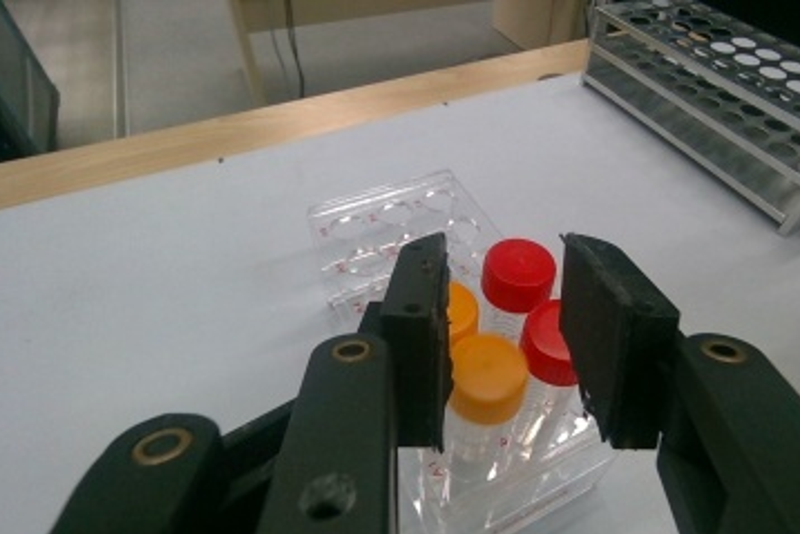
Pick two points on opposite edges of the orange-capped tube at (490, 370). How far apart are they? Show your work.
True span ≈ 2.3 cm
Edges: (486, 425), (493, 336)
Apparent span = √((493 − 486)² + (425 − 336)²) = 89 px
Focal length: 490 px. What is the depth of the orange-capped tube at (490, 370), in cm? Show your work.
Depth = focal length × true span ÷ apparent span = 490 × 2.3 ÷ 89 = 12.7 cm
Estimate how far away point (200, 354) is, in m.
0.260
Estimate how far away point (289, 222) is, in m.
0.331
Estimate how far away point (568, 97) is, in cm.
46.2
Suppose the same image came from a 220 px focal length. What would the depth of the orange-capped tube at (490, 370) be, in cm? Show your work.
Depth = focal length × true span ÷ apparent span = 220 × 2.3 ÷ 89 = 5.7 cm
